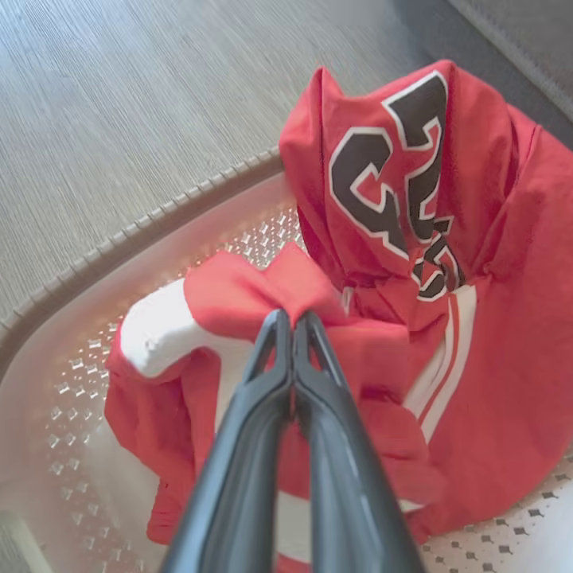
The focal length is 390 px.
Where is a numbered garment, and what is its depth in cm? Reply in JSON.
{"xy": [459, 213], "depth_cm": 21.3}
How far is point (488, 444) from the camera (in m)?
0.218
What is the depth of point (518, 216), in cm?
19.1
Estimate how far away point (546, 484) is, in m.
0.203
